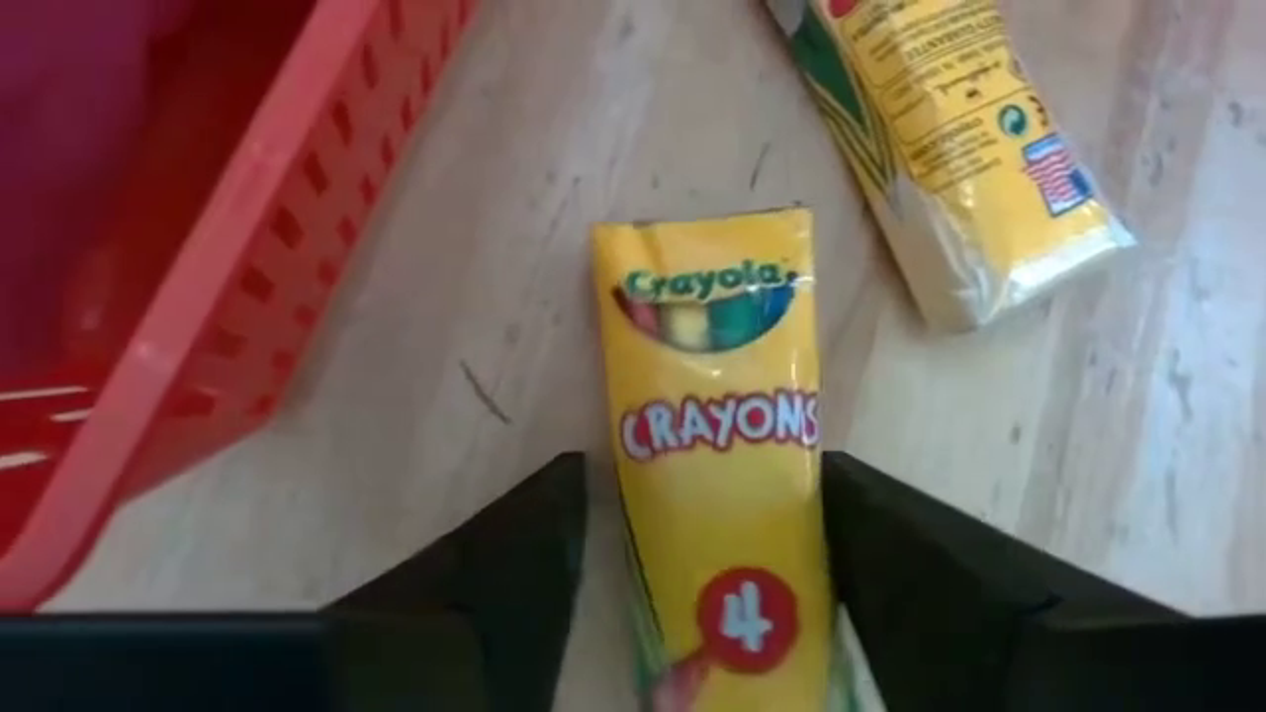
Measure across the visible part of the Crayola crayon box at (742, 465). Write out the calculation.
Actual size ~ 2.9 cm
Endpoints: (617, 476), (820, 459)
Size in pixels = sqrt((820 - 617)**2 + (476 - 459)**2) = 204 px
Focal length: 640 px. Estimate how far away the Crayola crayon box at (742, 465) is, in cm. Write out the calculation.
Distance = focal length * actual size / size in pixels = 640 * 2.9 / 204 = 9.1 cm
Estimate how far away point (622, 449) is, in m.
0.09
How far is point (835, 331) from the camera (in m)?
0.10
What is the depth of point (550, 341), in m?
0.09
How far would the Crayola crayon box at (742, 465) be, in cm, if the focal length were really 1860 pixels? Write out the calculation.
Distance = focal length * actual size / size in pixels = 1860 * 2.9 / 204 = 26.4 cm
